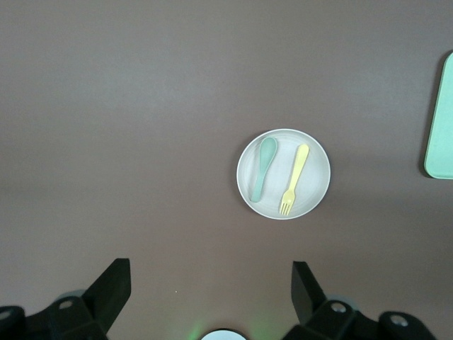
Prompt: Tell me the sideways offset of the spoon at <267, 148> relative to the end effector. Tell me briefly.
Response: It comes to 3.7 in right.

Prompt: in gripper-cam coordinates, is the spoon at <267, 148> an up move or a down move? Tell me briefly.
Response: The gripper should go up.

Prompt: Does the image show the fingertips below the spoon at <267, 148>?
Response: Yes.

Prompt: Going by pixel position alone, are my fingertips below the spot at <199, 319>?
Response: No.

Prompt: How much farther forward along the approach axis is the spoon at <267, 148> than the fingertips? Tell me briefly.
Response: Roughly 17.0 in.

